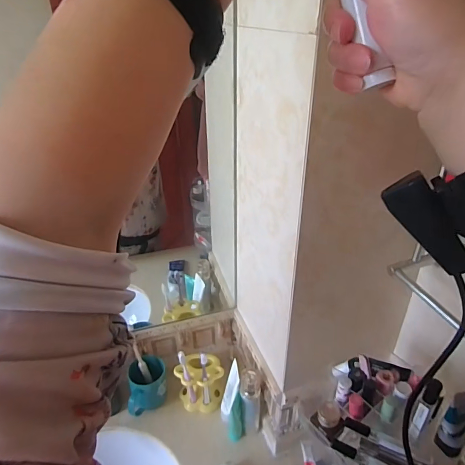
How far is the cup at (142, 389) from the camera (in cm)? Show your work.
Edges: (147, 354), (147, 410)
True span ≈ 12.7 cm
Span in pixels = 410 - 354 = 56 px
Focal length ≈ 370 px
Depth = focal length · true span / span in pixels = 370 · 12.7 / 56 = 83.9 cm
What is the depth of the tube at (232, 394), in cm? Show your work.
Edges: (233, 358), (241, 437)
True span ≈ 17.2 cm
Span in pixels = √((241 - 233)² + (437 - 358)²) = 79 px
Depth = focal length · true span / span in pixels = 370 · 17.2 / 79 = 80.6 cm
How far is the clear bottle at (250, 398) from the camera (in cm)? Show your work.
Edges: (250, 369), (250, 434)
True span ≈ 13.7 cm
Span in pixels = 434 - 369 = 65 px
Depth = focal length · true span / span in pixels = 370 · 13.7 / 65 = 78.0 cm
